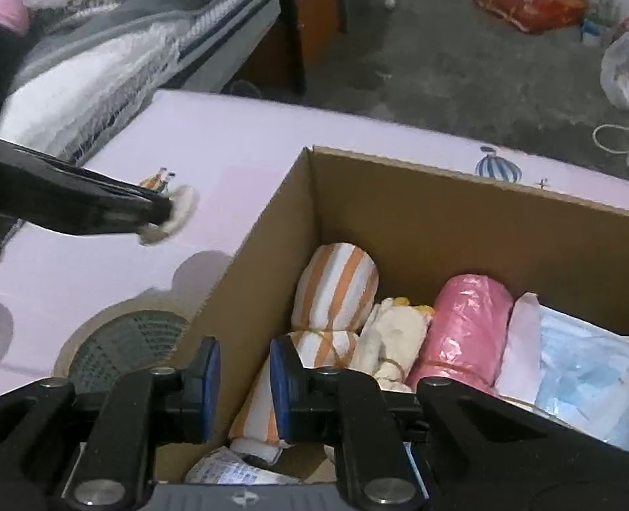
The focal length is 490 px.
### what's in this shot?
A black gripper reaches over an open cardboard box on a pale table, with rolled and bundled items inside the box.

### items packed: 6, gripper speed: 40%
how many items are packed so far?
6 items are packed so far.

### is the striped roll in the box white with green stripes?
No, its stripes are orange on white.

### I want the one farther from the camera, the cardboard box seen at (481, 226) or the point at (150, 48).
the point at (150, 48)

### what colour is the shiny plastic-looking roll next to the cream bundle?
Pink

